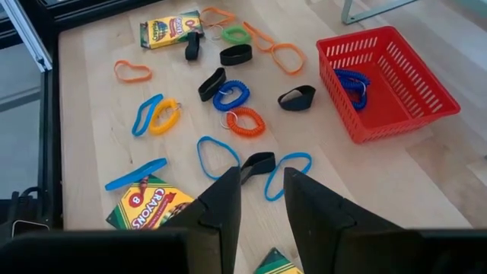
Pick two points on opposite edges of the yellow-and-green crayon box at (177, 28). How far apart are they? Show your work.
Physical size ≈ 11.3 cm
Edges: (140, 37), (200, 23)
Apparent size = √((200 − 140)² + (37 − 23)²) = 62 px
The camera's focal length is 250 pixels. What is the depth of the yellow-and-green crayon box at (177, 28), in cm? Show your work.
Depth = focal length × physical size / apparent size = 250 × 11.3 / 62 = 45.6 cm
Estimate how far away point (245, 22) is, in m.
0.46
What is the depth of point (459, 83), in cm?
35.4
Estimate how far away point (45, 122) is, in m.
0.38
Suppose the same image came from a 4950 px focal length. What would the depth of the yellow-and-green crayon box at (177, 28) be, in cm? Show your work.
Depth = focal length × physical size / apparent size = 4950 × 11.3 / 62 = 902.2 cm
